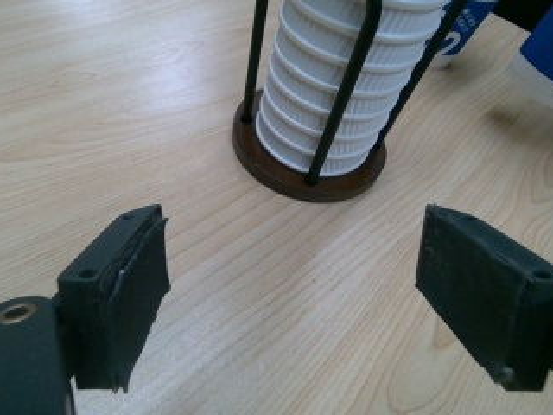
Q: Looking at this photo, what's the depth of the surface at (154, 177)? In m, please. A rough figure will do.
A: 0.22 metres.
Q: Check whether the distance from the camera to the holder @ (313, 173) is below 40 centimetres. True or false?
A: True.
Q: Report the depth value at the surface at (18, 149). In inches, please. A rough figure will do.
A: 8 inches.
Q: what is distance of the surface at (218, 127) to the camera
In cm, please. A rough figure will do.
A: 26 centimetres.
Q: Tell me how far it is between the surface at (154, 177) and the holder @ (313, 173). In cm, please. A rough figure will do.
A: 10 centimetres.
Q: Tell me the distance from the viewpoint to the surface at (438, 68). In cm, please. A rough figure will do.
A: 38 centimetres.
